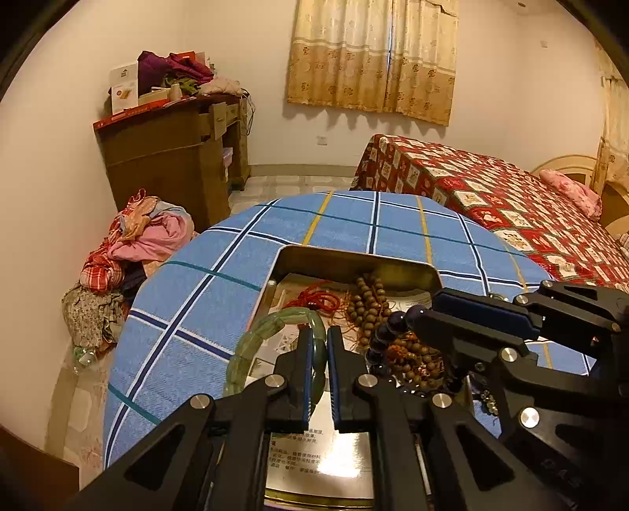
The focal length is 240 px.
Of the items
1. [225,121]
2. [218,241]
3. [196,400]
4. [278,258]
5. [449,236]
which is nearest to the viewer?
[196,400]

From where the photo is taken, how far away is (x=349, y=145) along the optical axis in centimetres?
196.5

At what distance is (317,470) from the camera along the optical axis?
113 millimetres

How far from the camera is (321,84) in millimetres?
1515

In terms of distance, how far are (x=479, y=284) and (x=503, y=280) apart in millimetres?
51

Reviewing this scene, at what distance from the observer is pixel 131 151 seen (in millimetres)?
766

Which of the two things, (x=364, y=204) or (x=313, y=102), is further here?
(x=313, y=102)

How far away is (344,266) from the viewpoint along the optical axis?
0.224m

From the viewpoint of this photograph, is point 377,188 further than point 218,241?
Yes

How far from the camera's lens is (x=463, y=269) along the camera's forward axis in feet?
0.887

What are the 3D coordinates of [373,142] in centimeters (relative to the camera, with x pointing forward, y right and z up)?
(119.1, 31.4, 71.7)

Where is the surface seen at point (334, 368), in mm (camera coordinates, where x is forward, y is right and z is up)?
(87, 7, -37)

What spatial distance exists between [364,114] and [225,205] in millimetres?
1442

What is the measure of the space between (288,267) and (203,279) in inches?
3.47

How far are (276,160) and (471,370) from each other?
224.5 cm

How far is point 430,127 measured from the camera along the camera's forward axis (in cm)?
180.7

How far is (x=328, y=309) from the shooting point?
0.695 feet

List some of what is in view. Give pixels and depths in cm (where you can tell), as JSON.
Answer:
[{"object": "blue plaid cloth", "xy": [219, 282], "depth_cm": 22.5}, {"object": "red patterned cover", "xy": [511, 204], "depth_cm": 51.0}, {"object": "green jade bangle", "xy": [251, 341]}, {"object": "brown desk", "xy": [173, 157], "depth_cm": 84.0}, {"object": "gold metal tin", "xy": [354, 261], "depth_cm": 22.0}, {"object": "red cord bracelet", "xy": [317, 300]}]
